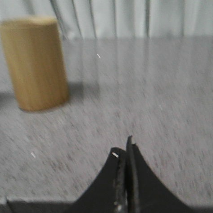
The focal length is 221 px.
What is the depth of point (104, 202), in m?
0.07
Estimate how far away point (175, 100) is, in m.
0.35
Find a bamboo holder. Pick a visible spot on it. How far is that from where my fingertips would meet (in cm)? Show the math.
Where the fingertips would meet: pixel (126, 163), depth ≈ 11.7 cm
Bamboo holder: pixel (34, 63), depth ≈ 28.7 cm
Forward = object depth - fingertip depth = 28.7 - 11.7 = 17.0 cm
Right of the fingertips ≈ -11.4 cm
Down from the fingertips ≈ -8.3 cm
Distance = sqrt(forward^2 + right^2 + down^2) = sqrt(17.0^2 + (-11.4)^2 + (-8.3)^2) = 22.1 cm
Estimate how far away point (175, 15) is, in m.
0.71
